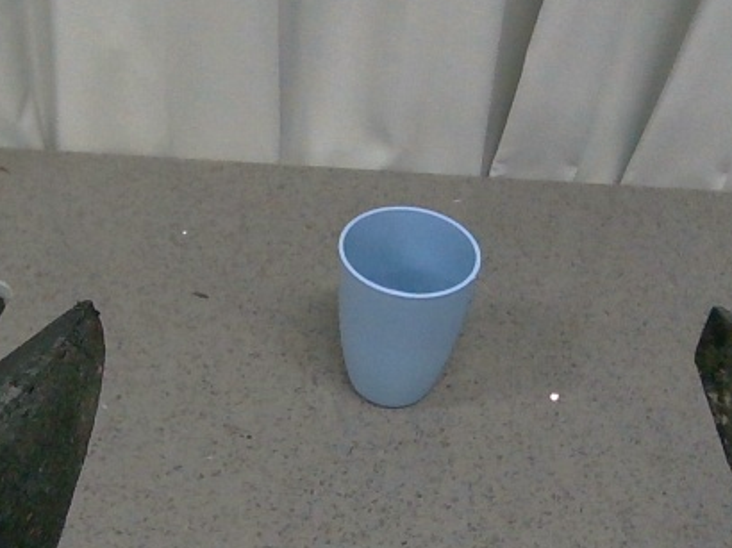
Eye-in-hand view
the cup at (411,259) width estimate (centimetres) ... 7.0
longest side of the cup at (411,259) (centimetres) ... 11.6
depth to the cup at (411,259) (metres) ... 0.439
